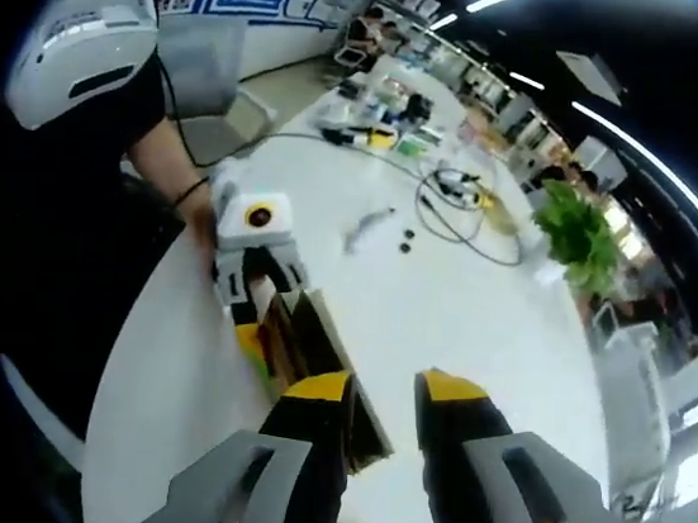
**Question:** How far does the point at <219, 114> lie from the point of view of this shot, in mm?
**Answer:** 1064 millimeters

**Question:** Guess how far the point at <286, 294> is from the lens. Answer in mm.
**Answer:** 168 millimeters

**Question:** Range to the point at <198, 98>, in mm?
**Answer:** 910 millimeters

**Question:** farther from camera: the point at <507, 289> or the point at <253, 51>?
**Answer:** the point at <253, 51>

